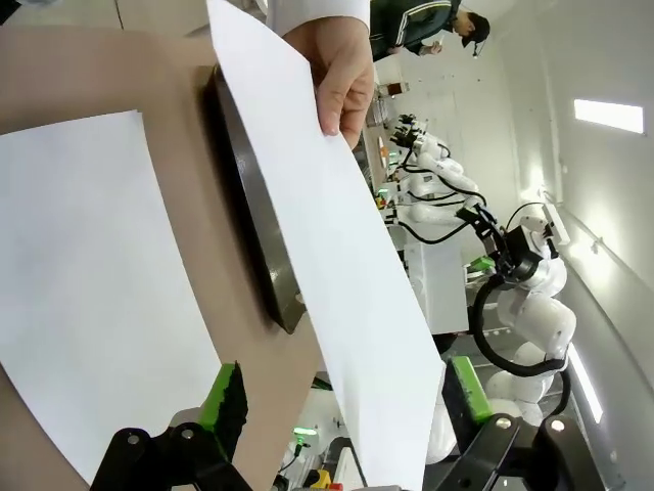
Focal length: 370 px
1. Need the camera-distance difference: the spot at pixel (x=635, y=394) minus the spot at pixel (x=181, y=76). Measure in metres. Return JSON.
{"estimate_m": 1.98}
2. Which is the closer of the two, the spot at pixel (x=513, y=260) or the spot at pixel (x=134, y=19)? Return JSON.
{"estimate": "spot at pixel (x=513, y=260)"}
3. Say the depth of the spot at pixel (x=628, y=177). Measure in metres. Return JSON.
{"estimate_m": 2.35}
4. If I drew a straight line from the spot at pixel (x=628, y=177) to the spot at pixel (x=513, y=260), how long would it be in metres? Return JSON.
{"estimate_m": 2.93}
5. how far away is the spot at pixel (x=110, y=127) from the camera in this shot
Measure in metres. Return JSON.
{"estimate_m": 0.27}
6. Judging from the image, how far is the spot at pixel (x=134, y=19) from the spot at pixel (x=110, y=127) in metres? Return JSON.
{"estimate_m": 1.72}
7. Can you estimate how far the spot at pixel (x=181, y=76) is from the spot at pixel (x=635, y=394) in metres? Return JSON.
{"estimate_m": 3.77}
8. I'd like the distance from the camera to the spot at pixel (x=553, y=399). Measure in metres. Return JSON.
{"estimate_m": 3.68}
